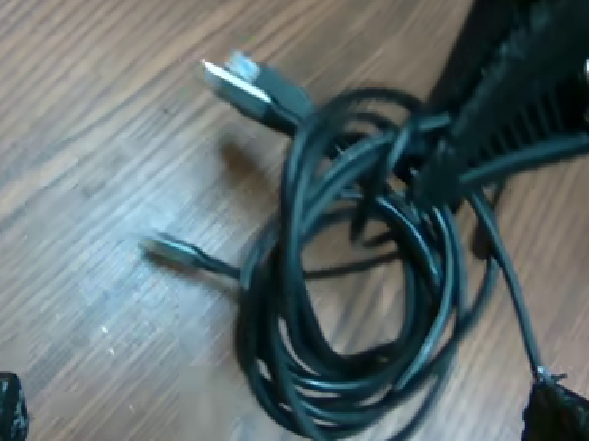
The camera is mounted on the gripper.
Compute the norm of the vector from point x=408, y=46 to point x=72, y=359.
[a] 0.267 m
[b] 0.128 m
a
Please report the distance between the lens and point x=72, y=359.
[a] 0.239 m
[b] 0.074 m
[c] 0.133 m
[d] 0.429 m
a
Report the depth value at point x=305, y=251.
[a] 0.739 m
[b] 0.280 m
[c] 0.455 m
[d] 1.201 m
b
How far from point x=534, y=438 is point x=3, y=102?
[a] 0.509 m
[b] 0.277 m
b
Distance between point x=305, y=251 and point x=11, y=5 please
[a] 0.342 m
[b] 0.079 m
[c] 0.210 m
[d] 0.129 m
c
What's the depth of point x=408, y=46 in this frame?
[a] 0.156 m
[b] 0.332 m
b
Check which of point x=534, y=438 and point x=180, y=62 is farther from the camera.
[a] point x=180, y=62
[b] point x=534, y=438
a
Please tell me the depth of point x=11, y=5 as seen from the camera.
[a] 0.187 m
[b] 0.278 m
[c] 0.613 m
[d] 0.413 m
b
